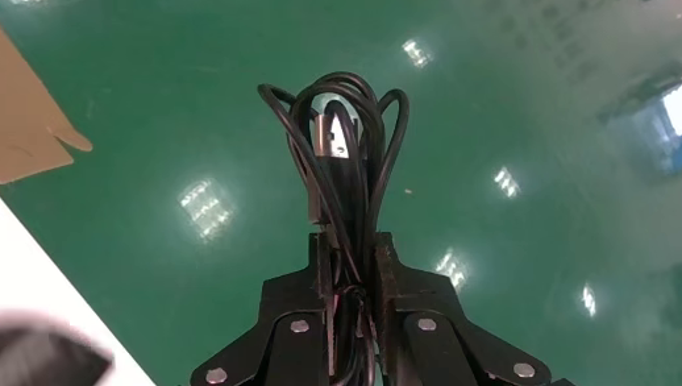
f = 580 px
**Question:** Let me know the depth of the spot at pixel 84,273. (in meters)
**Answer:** It's 0.474 m away.

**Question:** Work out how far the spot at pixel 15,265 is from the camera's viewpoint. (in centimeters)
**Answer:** About 43.2 cm from the camera.

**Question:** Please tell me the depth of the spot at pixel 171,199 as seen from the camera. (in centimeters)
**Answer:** 56.9 cm, roughly.

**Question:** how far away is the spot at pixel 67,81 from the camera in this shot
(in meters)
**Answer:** Estimated at 0.543 m.

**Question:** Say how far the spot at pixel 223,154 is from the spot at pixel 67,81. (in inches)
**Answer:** About 6.9 in, straight-line.

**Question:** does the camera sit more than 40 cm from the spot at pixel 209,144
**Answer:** yes

